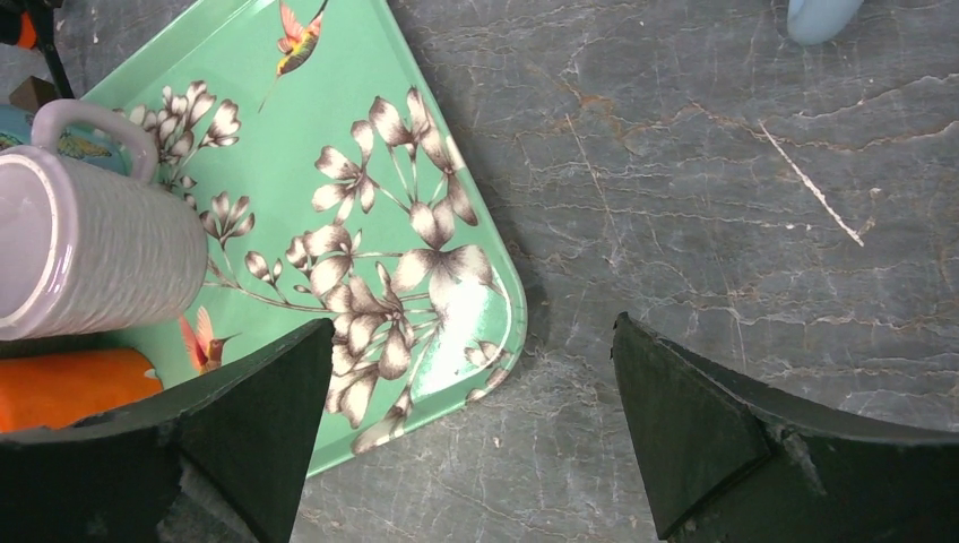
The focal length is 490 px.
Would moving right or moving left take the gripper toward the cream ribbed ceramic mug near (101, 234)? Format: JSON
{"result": "left"}

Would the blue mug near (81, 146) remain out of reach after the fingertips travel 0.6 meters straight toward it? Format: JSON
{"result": false}

